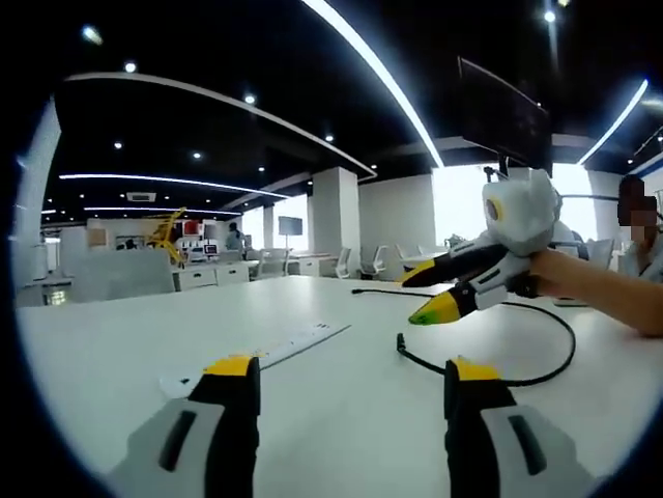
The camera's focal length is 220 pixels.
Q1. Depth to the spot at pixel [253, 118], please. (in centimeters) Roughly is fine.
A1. Roughly 258 cm.

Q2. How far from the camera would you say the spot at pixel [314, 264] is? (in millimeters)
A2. Approximately 3144 mm.

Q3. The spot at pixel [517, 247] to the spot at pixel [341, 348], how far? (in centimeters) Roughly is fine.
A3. About 24 cm.

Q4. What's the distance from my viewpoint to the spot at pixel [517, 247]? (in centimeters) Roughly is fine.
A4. Depth: 16 cm.

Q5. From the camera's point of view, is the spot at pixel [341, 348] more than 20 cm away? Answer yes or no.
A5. yes

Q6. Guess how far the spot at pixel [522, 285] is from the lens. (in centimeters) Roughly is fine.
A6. Estimated at 18 cm.

